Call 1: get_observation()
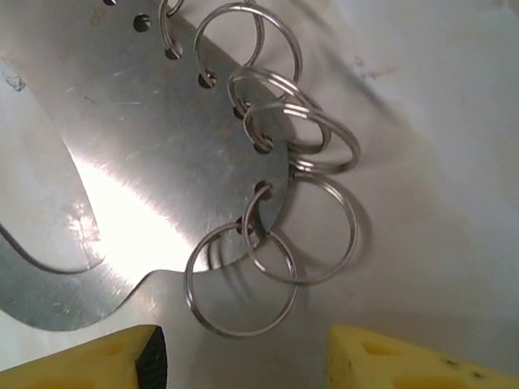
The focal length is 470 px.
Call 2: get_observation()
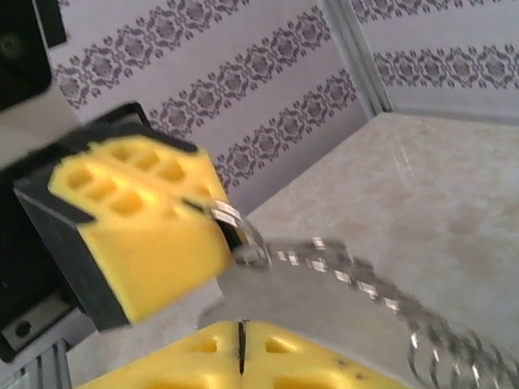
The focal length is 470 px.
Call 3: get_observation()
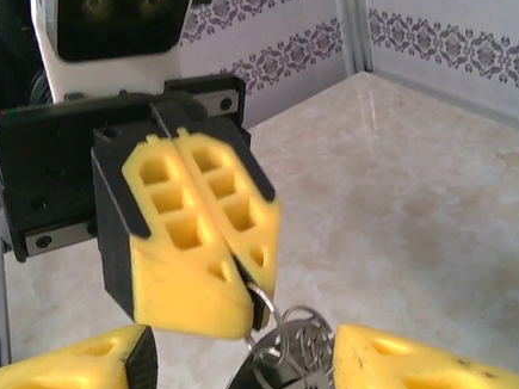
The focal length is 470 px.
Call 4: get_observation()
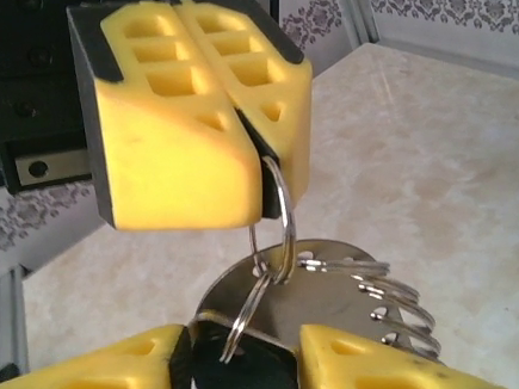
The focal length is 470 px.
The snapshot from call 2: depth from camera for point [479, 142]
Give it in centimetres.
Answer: 68.1
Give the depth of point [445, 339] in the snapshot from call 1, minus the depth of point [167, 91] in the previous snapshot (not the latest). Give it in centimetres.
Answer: -8.5
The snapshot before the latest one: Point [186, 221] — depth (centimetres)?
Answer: 13.8
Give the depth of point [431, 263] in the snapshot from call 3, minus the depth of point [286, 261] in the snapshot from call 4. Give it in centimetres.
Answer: 40.5
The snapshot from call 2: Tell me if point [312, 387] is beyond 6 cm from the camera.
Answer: Yes
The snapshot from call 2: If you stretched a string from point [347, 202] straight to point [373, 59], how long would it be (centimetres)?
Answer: 33.6
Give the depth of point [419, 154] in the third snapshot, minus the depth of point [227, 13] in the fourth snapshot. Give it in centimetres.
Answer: 53.2
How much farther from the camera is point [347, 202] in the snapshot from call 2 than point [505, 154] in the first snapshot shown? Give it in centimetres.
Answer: 62.4
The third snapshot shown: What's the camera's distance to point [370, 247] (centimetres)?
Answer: 54.9
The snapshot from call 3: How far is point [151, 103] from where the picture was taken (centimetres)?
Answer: 16.6
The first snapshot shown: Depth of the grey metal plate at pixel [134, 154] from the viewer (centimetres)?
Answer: 10.6
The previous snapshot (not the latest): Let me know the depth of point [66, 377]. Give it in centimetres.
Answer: 7.1
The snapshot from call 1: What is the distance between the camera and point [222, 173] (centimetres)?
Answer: 10.2
